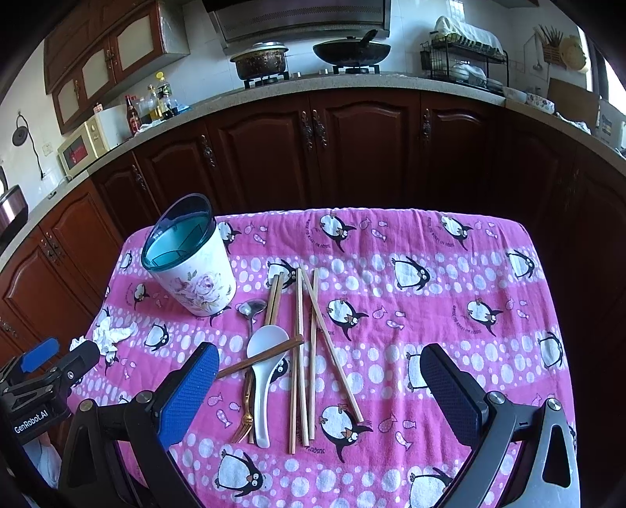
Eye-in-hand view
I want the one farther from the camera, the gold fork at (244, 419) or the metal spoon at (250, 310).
metal spoon
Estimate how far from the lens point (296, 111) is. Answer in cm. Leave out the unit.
70.0
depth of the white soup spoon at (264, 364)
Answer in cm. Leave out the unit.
26.6
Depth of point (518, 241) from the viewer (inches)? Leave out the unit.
11.4
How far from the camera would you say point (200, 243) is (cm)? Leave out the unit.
26.0
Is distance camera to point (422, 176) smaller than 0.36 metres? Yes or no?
no
